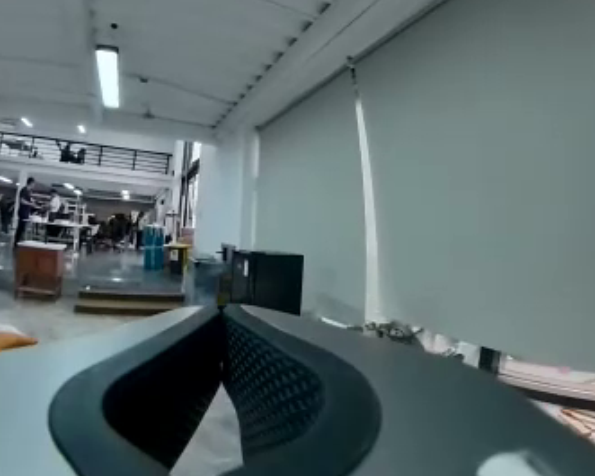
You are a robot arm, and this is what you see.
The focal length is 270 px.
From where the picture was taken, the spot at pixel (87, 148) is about 3.51m away.
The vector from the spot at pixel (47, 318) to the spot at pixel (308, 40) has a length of 3.80m.
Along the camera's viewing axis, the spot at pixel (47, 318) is 2.13m out.
